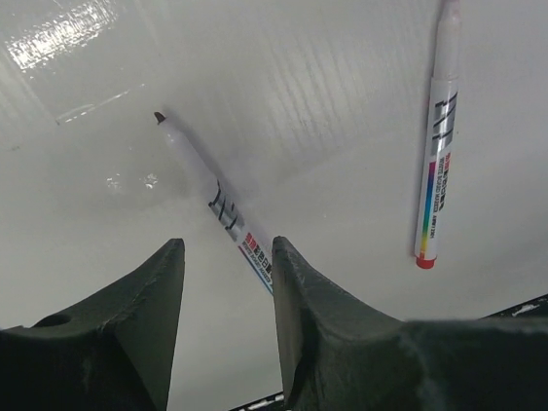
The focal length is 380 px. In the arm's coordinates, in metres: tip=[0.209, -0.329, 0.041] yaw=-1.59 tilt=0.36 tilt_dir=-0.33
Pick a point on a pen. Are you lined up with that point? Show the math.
Pen: at (444, 84)
Going straight down, the gripper lands at: (224, 215)
Gap right in the image ≈ 0.089 m
Gap up in the image ≈ 0.056 m
Image right, in the arm's axes = (cos(yaw), sin(yaw)) = (cos(-1.59), sin(-1.59)) = (-0.019, -1.000)
Image up, in the arm's axes = (-sin(yaw), cos(yaw)) = (1.000, -0.019)
Move = gap right * image right + gap up * image up = 0.089 * (-0.019, -1.000) + 0.056 * (1.000, -0.019) = (0.054, -0.090) m
Goal = tip + move = (0.209, -0.329) + (0.054, -0.090) = (0.263, -0.419) m
Distance to move = sqrt(0.054^2 + (-0.090)^2) = 0.105 m
Lined up (within 0.02 m)? 0.105 >= 0.02, so no
